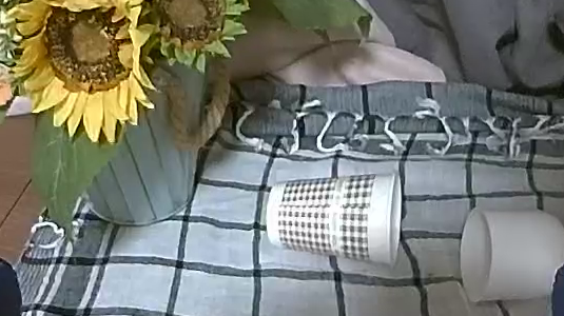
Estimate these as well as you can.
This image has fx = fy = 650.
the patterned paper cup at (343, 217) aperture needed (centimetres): 6.0
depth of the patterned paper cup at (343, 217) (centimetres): 47.9
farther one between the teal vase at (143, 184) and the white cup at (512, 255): teal vase
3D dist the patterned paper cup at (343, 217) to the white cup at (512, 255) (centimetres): 13.0
